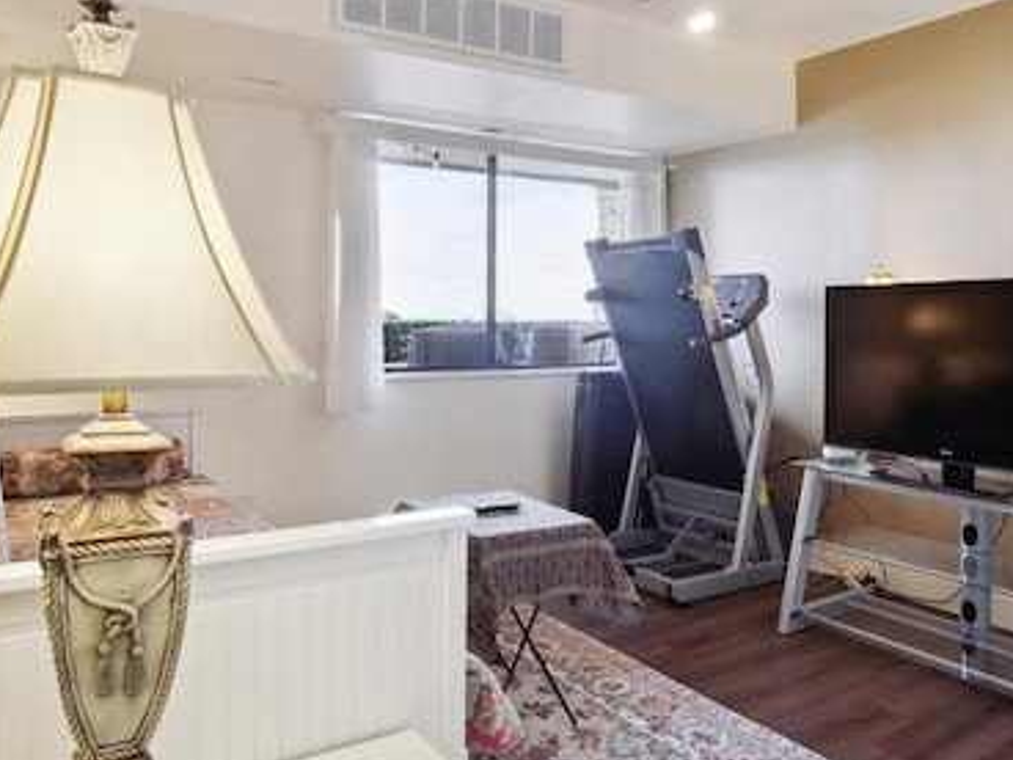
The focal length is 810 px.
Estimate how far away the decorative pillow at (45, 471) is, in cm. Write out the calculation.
Edge pixels: (0, 476), (82, 471)
Physical span: about 31.6 cm
Span in the image = sqrt((82 - 0)^2 + (476 - 471)^2) = 82 px
Distance from the camera = focal length * physical span / span in the image = 810 * 31.6 / 82 = 312.1 cm
